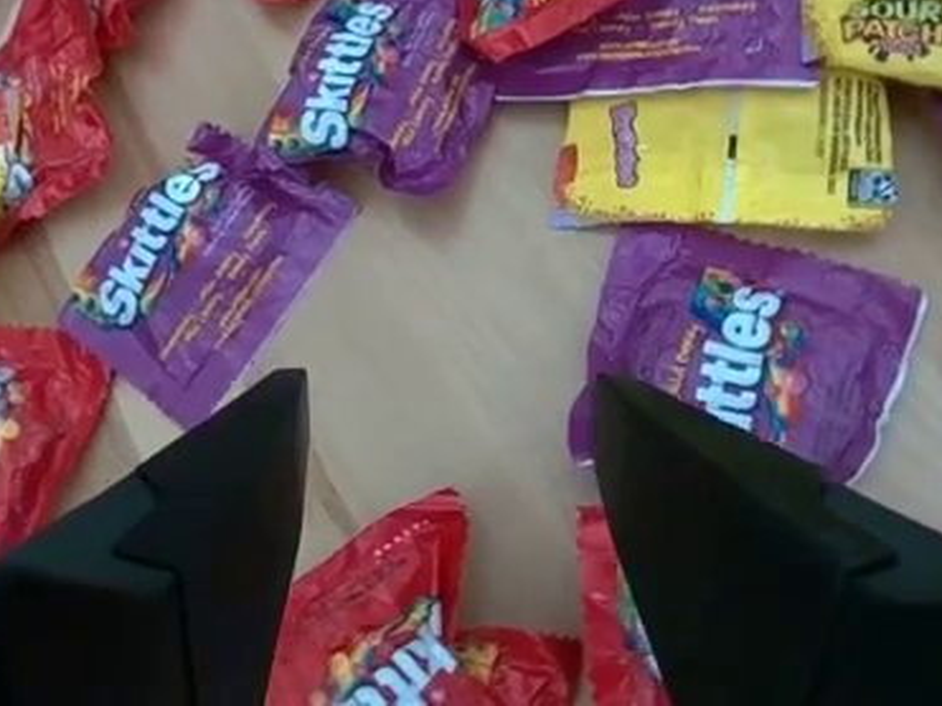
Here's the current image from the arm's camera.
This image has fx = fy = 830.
Question: Pretend the robot grabs the purple packet near column 196, row 275 and brings it to the yellow packet near column 765, row 158. Does the gripper carry it left or right in the frame?
Answer: Right

Question: The purple packet near column 196, row 275 is the goal: which vertical direction on screen gets the yellow packet near column 765, row 158 there?
Answer: Down

Question: Moving the gripper 0.08 meters ahead, are its fingertips carried past the purple packet near column 196, row 275?
Answer: No

Question: Would a 0.2 meters forward shift leave the gripper's fingertips short of the yellow packet near column 765, row 158?
Answer: No

